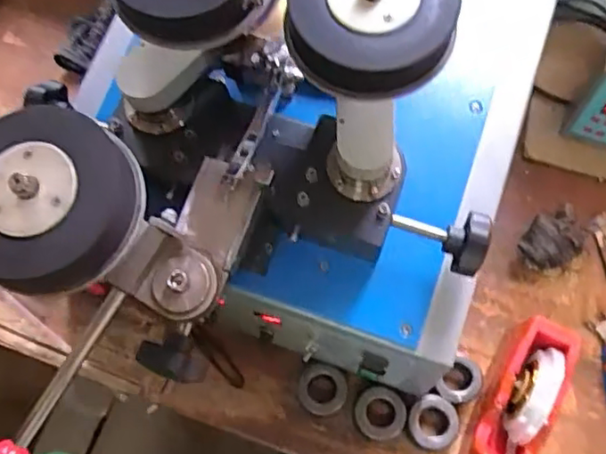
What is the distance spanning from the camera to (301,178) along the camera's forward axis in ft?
1.95

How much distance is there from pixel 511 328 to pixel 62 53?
2.546ft

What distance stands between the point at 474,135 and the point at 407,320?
230 millimetres

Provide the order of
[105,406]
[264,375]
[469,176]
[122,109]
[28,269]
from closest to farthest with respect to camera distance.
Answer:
[28,269]
[122,109]
[469,176]
[264,375]
[105,406]

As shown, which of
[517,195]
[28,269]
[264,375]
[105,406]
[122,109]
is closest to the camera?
[28,269]

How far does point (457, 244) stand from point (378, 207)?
0.278ft

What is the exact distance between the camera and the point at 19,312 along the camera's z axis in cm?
80.0

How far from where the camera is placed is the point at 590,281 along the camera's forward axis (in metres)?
0.83

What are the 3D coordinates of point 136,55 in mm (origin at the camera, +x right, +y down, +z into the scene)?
(-153, -158, 561)

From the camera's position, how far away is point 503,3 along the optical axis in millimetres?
742

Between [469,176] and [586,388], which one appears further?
[586,388]

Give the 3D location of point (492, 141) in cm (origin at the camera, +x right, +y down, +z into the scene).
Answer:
(21.5, -9.8, 69.2)

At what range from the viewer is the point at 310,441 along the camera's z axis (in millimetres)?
741

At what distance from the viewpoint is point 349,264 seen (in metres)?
0.63

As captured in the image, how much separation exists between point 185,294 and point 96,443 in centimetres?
94.9

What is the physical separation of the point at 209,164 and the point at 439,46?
22.5 cm

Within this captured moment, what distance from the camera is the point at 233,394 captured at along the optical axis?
2.506ft

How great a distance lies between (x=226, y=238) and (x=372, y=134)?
6.44 inches

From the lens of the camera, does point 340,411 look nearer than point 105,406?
Yes

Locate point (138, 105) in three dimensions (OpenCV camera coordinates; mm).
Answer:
(-160, -118, 592)

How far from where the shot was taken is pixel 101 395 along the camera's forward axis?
4.096 ft

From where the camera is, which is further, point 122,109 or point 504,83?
point 504,83

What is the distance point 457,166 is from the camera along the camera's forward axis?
2.248ft
